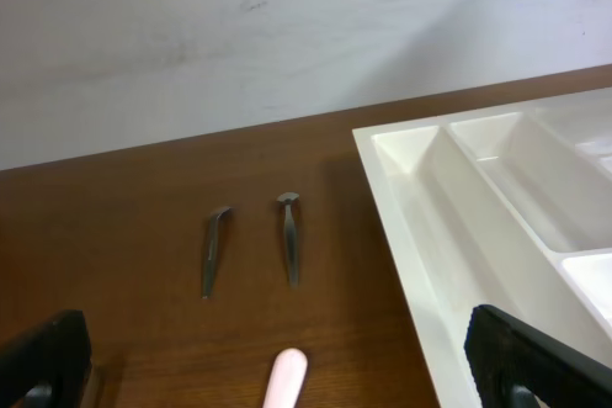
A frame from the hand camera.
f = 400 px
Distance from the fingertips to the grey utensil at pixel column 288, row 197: 33.7 centimeters.
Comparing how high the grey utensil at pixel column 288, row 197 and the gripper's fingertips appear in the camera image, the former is higher.
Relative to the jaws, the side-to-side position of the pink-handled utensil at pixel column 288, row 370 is 0.5 centimeters right.
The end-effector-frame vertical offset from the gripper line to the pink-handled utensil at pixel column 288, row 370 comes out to 14.7 centimeters down.
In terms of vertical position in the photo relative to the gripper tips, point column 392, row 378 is further down.
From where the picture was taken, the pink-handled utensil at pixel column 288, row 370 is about 25.7 centimeters away.
